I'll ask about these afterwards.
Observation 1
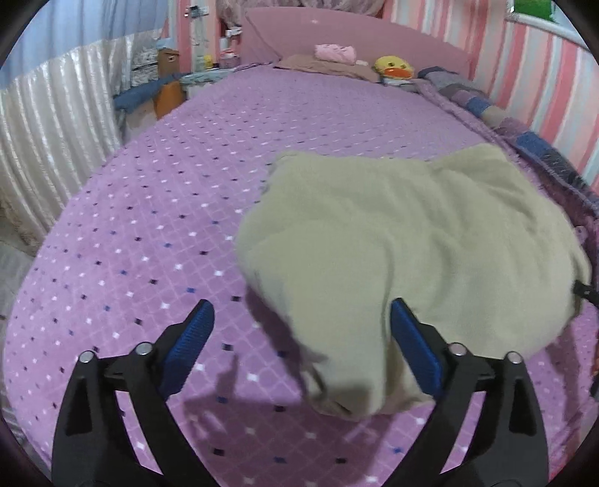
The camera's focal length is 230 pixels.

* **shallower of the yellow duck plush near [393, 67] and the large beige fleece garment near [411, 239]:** large beige fleece garment
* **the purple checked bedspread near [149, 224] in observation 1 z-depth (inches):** 11
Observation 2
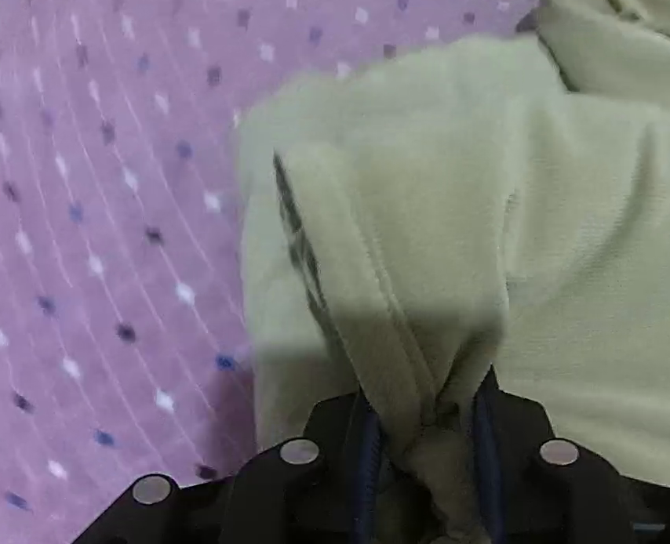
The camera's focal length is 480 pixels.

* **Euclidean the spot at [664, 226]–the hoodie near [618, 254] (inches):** 1
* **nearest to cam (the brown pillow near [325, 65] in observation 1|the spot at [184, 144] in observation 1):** spot at [184, 144] in observation 1
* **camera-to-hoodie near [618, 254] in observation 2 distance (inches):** 5
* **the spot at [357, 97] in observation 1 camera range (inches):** 31
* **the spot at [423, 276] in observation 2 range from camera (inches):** 4
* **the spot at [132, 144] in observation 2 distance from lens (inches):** 11
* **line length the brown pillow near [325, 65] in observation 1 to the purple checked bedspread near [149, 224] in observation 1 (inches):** 60
